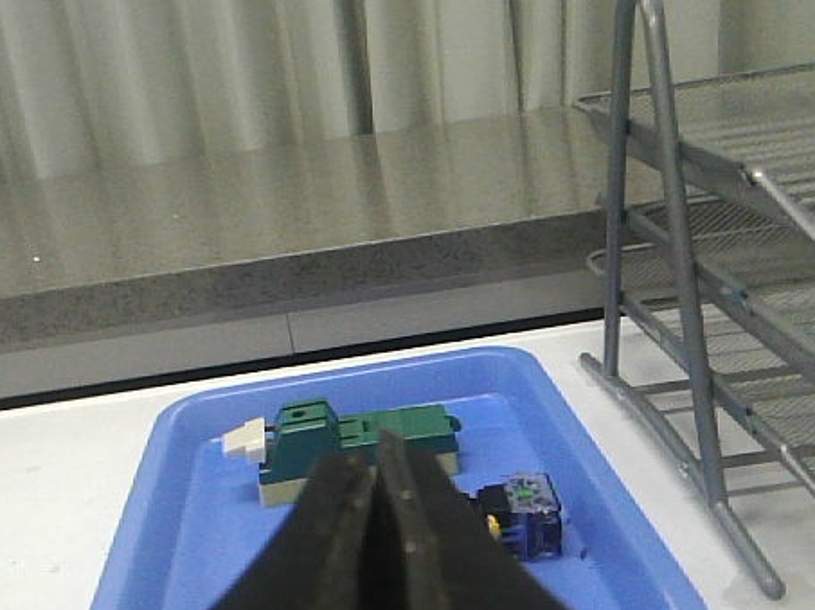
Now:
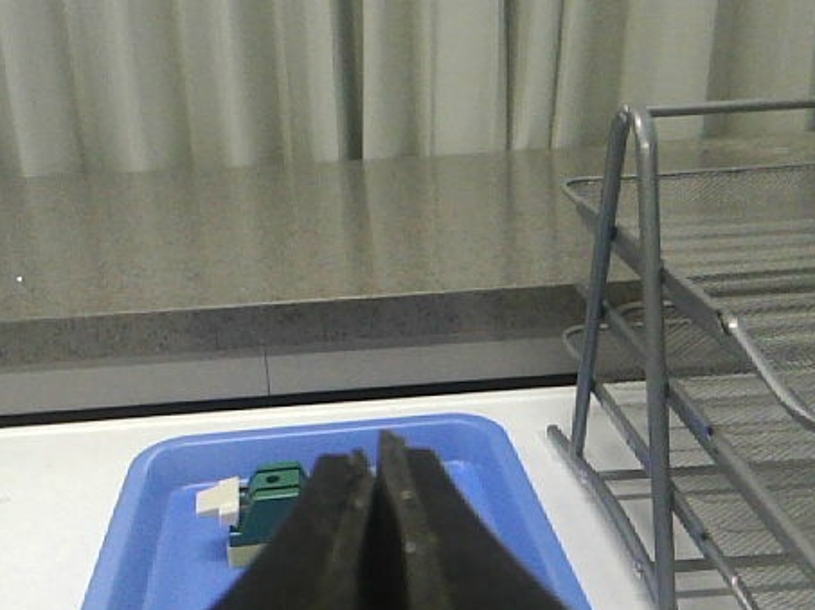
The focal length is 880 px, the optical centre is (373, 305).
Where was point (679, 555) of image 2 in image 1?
[726, 451]
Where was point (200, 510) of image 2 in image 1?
[227, 451]
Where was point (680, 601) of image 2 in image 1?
[733, 498]
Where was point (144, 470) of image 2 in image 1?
[169, 425]
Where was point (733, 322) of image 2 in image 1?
[758, 172]
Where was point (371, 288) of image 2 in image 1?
[388, 234]
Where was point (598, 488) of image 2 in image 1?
[637, 403]
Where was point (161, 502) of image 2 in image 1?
[187, 456]
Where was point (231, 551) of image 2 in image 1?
[262, 490]
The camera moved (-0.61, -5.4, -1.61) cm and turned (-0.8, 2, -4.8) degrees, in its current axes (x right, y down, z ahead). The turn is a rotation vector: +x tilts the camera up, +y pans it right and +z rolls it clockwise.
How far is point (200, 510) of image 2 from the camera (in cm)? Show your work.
Match in image 1: (227, 451)
Lens distortion: small
Without the rotation = (227, 451) rotated by (0.8, -2, 4.8) degrees = (184, 425)
Shift in y = 425 − 510 = -85 px
Pixels from centre = 425 − 305 = 120 px
Depth = (focal length × move down − pixels from centre × move ahead) ÷ shift = (880 × (-5.4) − 120 × (-1.61)) ÷ (-85) = (-4752 − (-193.2)) ÷ (-85) = -4558.8 ÷ (-85) = 53.6 cm
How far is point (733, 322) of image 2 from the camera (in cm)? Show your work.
Match in image 1: (758, 172)
Lens distortion: small
Without the rotation = (758, 172) rotated by (0.8, -2, 4.8) degrees = (733, 192)
Shift in y = 192 − 322 = -130 px
Pixels from centre = 192 − 305 = -113 px
Depth = (focal length × move down − pixels from centre × move ahead) ÷ shift = (880 × (-5.4) − (-113) × (-1.61)) ÷ (-130) = (-4752 − 181.93) ÷ (-130) = -4933.93 ÷ (-130) = 38.0 cm
